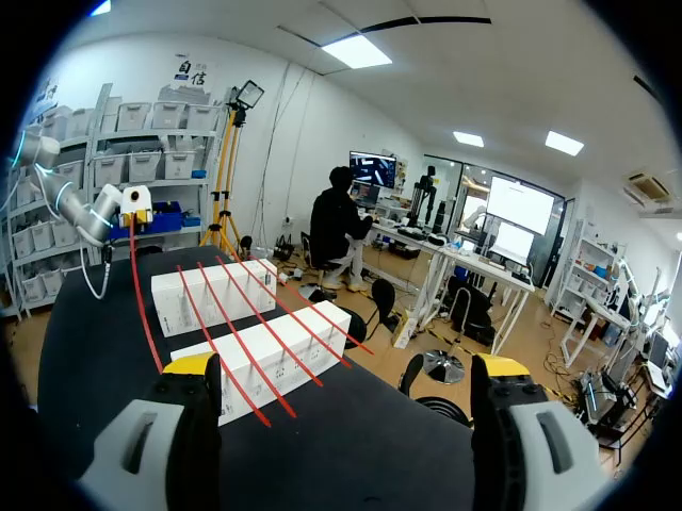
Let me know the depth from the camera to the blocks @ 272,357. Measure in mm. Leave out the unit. 253
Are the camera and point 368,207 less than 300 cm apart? Yes.
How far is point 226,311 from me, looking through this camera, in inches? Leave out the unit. 16.5
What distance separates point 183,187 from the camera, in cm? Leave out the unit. 176.5
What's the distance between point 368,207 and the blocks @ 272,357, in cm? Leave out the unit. 239.4
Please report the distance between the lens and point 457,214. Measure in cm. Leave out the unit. 544.9
